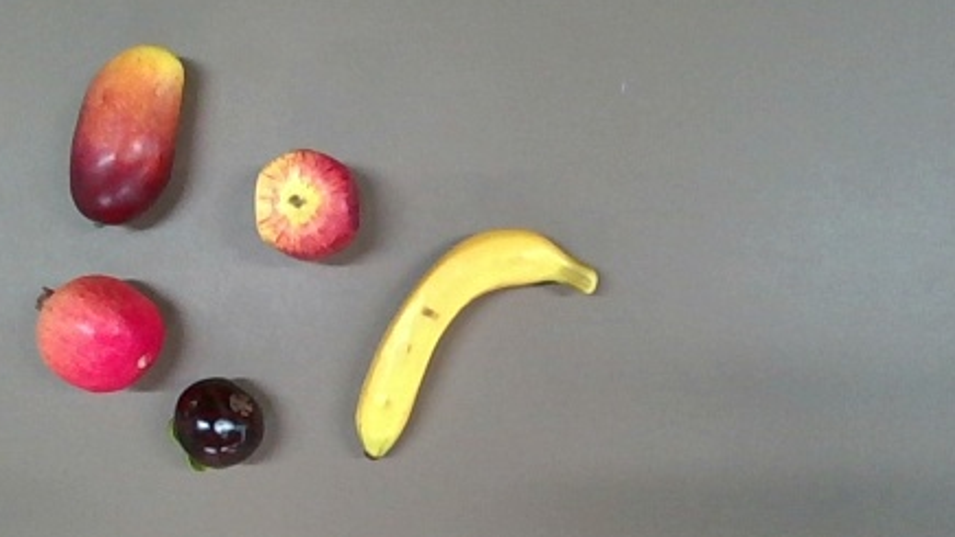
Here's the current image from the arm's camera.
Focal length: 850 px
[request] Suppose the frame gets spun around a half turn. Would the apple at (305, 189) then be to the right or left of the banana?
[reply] right
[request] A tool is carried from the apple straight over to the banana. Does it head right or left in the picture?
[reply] right
